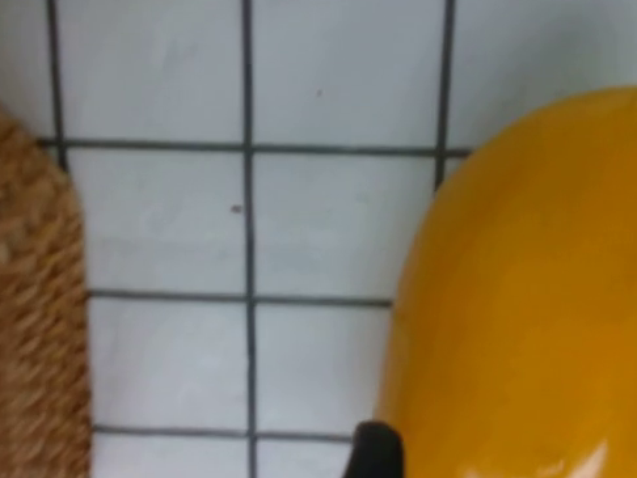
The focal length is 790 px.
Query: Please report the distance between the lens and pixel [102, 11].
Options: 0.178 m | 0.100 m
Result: 0.178 m
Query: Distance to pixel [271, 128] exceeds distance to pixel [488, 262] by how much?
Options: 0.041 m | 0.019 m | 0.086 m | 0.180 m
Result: 0.041 m
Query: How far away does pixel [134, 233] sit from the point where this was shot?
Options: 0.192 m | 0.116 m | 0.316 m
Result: 0.192 m
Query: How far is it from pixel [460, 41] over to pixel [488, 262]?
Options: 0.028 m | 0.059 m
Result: 0.059 m
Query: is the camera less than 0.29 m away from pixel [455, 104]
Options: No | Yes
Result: Yes
